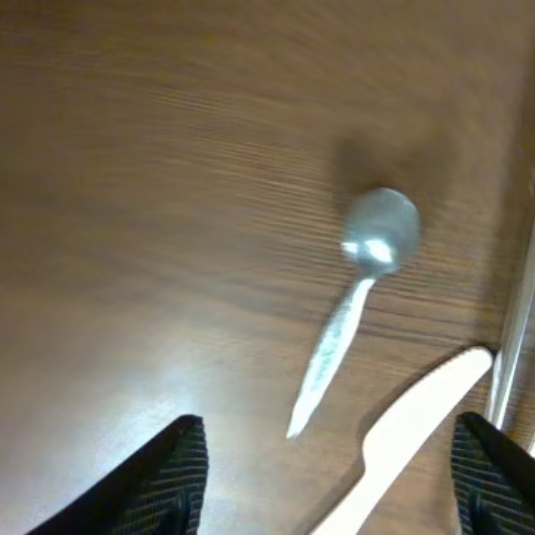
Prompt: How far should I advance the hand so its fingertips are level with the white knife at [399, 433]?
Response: 9.2 cm

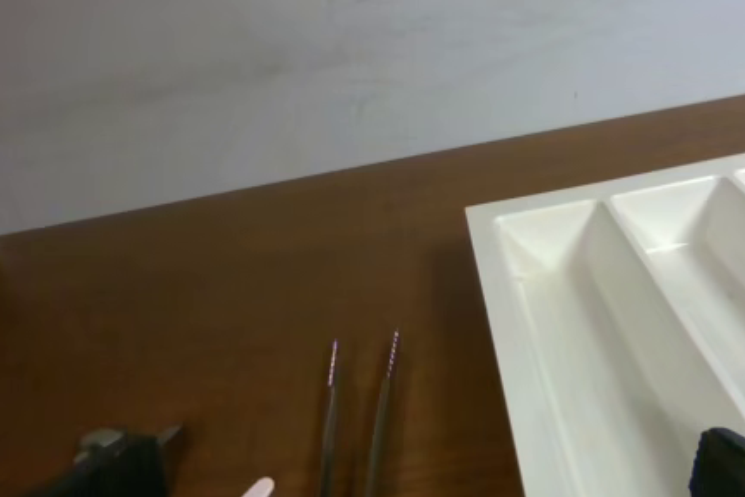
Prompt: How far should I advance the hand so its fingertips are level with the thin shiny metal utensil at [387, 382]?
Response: 20.1 cm

